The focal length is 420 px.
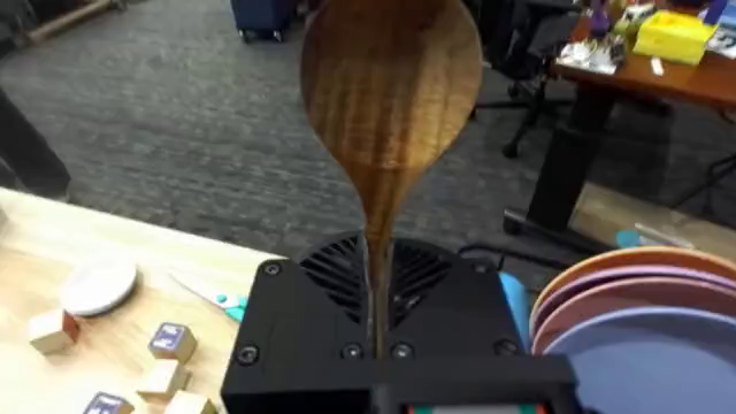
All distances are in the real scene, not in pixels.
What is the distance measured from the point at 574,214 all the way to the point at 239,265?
1506mm

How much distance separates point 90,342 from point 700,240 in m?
1.847

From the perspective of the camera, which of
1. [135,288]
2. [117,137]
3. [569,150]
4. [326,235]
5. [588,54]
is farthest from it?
[117,137]

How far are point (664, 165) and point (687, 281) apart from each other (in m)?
2.248

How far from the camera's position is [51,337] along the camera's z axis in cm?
42.7

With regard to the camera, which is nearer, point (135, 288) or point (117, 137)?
point (135, 288)

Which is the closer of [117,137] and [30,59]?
[117,137]

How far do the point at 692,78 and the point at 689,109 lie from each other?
1.747 metres

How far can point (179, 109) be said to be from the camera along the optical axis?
2.620 m

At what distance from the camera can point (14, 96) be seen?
277.5cm

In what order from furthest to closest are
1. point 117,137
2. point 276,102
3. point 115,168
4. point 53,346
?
point 276,102 > point 117,137 > point 115,168 > point 53,346

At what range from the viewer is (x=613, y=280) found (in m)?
0.300

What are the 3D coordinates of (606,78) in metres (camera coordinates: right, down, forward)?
(0.655, -0.344, 1.180)

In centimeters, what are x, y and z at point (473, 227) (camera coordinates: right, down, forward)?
(42.6, 11.1, 179.1)

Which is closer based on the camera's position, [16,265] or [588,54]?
[16,265]

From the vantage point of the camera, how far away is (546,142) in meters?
2.263

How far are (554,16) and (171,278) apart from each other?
1.871 m

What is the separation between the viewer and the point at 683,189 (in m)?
1.966

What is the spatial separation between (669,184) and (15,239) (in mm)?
2381

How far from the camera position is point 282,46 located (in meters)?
3.414

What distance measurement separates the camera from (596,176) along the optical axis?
2052 millimetres

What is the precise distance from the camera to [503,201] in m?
1.909

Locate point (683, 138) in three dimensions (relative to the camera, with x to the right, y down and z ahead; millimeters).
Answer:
(1708, -345, 2310)
